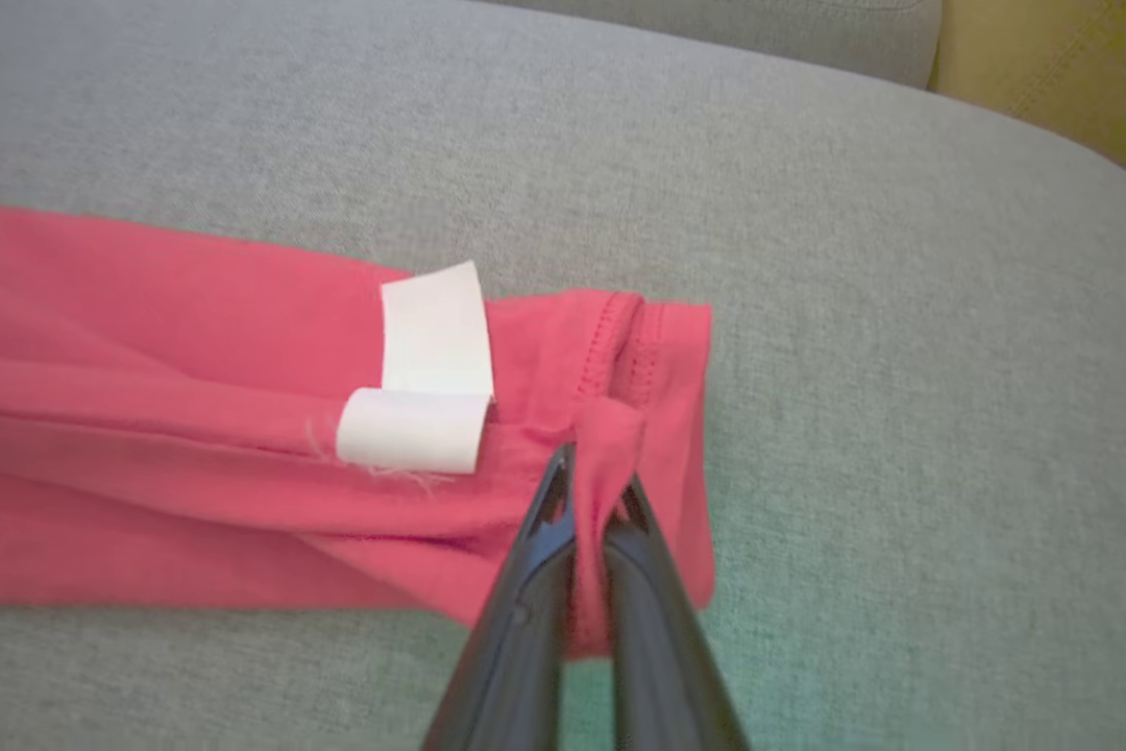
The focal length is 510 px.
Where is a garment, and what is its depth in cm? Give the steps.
Position in the image: (144, 356)
Edge pixels: (295, 607), (324, 255)
Span in pixels = √((324 - 295)² + (607 - 255)²) = 353 px
Real span ≈ 9.6 cm
Distance = focal length × real span / span in pixels = 510 × 9.6 / 353 = 13.9 cm
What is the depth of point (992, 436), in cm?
16.3
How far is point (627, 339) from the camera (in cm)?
13.1
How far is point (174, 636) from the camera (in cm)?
12.1
